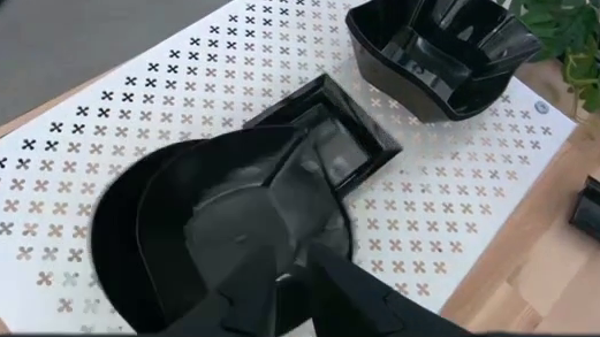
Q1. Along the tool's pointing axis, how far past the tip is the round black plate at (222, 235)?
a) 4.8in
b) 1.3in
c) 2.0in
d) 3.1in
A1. c)

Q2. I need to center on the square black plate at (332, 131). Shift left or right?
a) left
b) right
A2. b)

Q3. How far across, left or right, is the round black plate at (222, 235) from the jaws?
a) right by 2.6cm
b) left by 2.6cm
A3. b)

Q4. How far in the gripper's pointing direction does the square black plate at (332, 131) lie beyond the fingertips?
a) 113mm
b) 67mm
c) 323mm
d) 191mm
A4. a)

